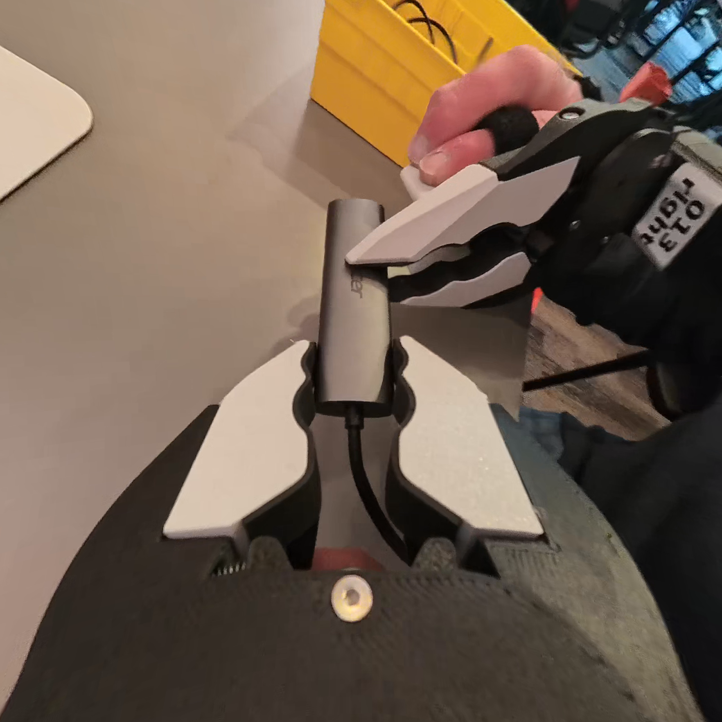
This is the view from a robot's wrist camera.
### Could you estimate how far the yellow bin at (377, 83) is from the camera? [inches] Digits only.
12.3

### Could you estimate how far the point at (364, 519) is from the camera? [inches] Digits only.
8.7

### Could you estimate how far the beige table at (131, 274) is from the camera? [inches] Digits only.
8.5

### Could you estimate how far the grey USB hub at (350, 317) is from the camera? [inches] Digits only.
5.0

### Could you estimate how far the point at (79, 468) is from the camera? [inches] Digits only.
6.7

### Could you estimate how far the point at (476, 540) is from the camera? [inches] Digits only.
2.4

### The point at (458, 158) — depth? [inches] Digits only.
5.8

